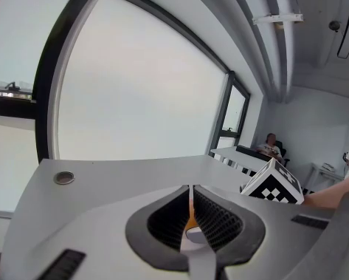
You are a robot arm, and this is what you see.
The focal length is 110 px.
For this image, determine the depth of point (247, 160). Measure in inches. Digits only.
36.1
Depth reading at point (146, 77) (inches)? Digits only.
28.1
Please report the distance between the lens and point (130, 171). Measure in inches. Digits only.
16.6
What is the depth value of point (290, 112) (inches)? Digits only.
64.4
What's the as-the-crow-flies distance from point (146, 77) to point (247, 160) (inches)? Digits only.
44.2
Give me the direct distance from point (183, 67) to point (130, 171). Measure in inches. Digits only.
35.1
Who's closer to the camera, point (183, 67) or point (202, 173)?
point (202, 173)
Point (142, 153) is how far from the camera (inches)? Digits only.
35.7
